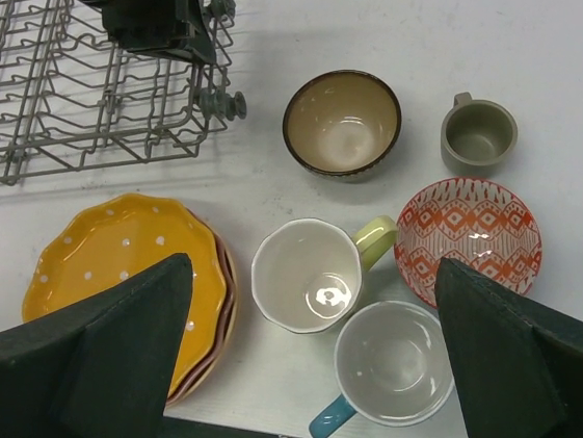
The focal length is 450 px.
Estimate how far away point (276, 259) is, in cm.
34.5
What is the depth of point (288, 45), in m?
0.54
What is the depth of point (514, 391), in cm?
8.9
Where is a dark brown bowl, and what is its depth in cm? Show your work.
Position in the image: (342, 124)
Edge pixels: (303, 84), (379, 160)
Size in the image = √((379 - 303)² + (160 - 84)²) = 107 px
True size ≈ 10.5 cm
Distance = focal length × true size / size in the image = 450 × 10.5 / 107 = 44.2 cm
